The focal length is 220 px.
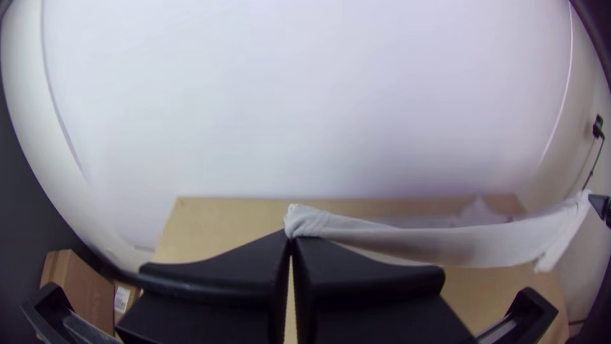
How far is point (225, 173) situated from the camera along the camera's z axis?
0.495 metres

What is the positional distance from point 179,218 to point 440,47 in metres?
0.693

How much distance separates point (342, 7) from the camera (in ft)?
0.923

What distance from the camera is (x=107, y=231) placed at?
0.694m

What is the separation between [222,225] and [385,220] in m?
0.382

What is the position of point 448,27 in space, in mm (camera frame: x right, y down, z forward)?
(310, -291, 276)

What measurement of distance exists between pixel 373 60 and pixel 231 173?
0.383 m

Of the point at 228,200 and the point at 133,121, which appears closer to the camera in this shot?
the point at 133,121

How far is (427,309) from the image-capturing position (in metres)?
0.034

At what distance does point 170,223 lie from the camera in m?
0.466

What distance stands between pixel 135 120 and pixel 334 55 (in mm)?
441

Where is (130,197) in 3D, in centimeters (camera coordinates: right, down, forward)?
(-50.1, 7.0, 54.5)

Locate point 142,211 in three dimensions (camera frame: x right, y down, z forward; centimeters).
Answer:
(-48.1, 12.1, 58.6)

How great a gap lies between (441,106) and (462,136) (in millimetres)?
128

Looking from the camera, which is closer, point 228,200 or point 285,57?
point 285,57

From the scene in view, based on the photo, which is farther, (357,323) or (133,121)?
(133,121)

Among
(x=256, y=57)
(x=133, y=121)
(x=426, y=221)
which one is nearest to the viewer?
(x=256, y=57)

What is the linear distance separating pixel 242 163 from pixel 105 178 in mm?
469

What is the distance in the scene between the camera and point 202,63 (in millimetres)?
339

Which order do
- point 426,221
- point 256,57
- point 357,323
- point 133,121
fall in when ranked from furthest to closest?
point 426,221 > point 133,121 > point 256,57 > point 357,323

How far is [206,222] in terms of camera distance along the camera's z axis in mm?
474

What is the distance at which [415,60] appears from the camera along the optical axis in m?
0.331

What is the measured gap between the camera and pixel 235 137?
1.435 feet
